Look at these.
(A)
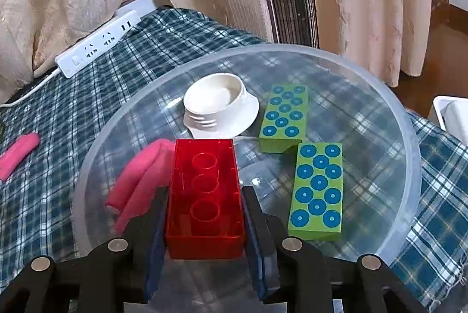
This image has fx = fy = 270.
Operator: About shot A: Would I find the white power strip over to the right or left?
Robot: Left
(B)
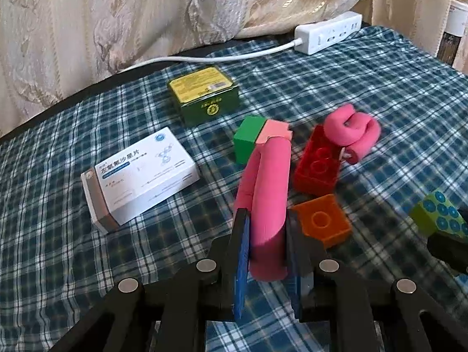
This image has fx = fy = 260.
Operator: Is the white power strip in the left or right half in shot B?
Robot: Right
